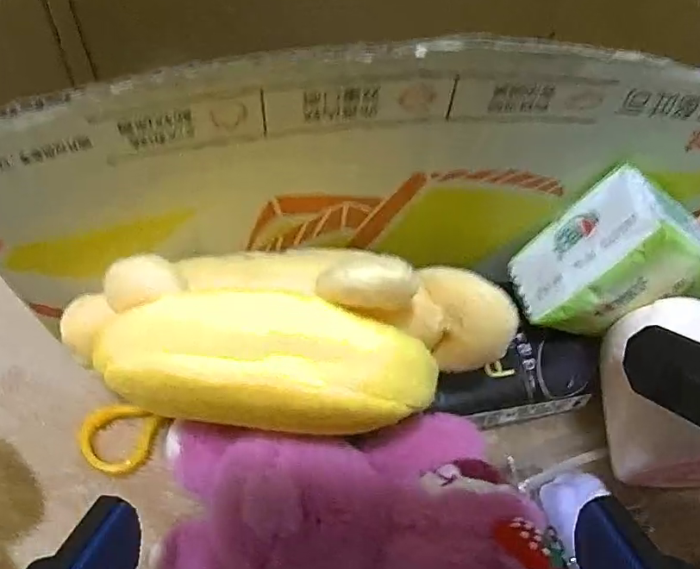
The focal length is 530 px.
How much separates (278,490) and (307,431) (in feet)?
0.051

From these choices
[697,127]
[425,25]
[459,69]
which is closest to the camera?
[459,69]

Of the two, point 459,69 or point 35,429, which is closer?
point 459,69

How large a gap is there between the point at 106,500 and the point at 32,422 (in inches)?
3.71

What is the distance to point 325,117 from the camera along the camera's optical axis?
0.357ft

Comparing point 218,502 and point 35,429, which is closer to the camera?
point 218,502

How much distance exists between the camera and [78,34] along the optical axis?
196 mm

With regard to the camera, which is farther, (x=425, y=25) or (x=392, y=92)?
(x=425, y=25)

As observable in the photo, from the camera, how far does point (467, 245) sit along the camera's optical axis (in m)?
0.161

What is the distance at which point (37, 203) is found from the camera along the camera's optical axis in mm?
108

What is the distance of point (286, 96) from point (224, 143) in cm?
1.7

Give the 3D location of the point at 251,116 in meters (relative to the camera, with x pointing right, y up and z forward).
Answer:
(-0.020, 0.035, 0.104)

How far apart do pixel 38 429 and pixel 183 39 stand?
7.02 inches

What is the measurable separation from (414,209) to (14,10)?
0.151 meters

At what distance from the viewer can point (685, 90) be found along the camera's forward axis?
112 mm

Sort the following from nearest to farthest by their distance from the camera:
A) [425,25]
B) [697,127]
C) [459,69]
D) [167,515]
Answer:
[459,69]
[697,127]
[167,515]
[425,25]

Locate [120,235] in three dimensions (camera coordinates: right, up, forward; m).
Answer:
(-0.058, 0.013, 0.126)

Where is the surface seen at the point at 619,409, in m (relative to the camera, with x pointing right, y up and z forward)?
(0.083, -0.036, 0.145)

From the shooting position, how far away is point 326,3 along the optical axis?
0.727 ft

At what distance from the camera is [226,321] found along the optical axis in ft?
0.339

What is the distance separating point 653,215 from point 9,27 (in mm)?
203

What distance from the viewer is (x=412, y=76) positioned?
0.102 meters

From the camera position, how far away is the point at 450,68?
0.333ft
